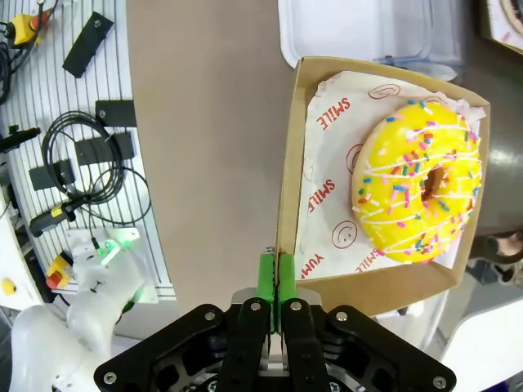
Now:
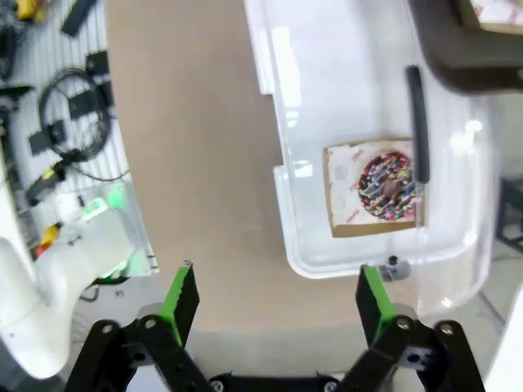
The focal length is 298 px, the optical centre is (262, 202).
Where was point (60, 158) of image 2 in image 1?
[69, 199]
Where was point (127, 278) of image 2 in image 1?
[132, 305]
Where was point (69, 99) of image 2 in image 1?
[75, 142]
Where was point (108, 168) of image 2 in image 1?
[119, 212]
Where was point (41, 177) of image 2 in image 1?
[47, 213]
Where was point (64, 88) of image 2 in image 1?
[70, 131]
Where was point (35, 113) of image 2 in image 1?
[38, 150]
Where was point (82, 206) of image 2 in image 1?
[97, 247]
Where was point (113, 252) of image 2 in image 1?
[129, 290]
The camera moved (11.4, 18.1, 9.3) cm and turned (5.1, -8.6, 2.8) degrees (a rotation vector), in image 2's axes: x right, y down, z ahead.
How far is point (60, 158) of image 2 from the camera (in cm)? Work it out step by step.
Same point in image 1: (69, 199)
Lens distortion: too large to triangulate
Depth: about 62.0 cm
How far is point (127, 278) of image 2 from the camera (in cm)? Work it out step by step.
Same point in image 1: (132, 305)
Lens distortion: too large to triangulate
Depth: about 68.5 cm
